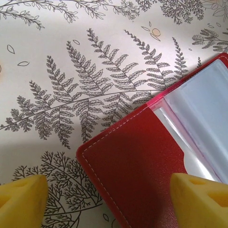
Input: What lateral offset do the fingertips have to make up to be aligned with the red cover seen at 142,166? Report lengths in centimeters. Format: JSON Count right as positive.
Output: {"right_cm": 2.0}
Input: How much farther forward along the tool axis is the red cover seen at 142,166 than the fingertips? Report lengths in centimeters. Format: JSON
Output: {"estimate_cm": 1.5}
